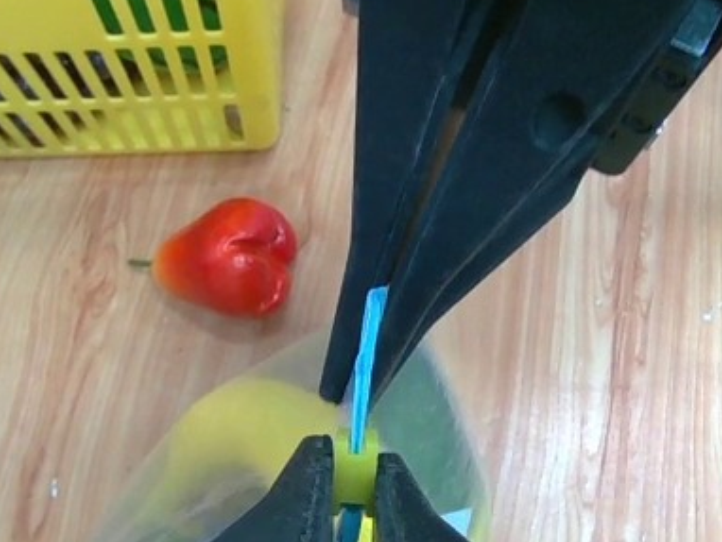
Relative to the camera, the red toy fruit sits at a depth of 0.37m.
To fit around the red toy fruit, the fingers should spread 0.07m.
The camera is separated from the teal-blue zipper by 0.14m.
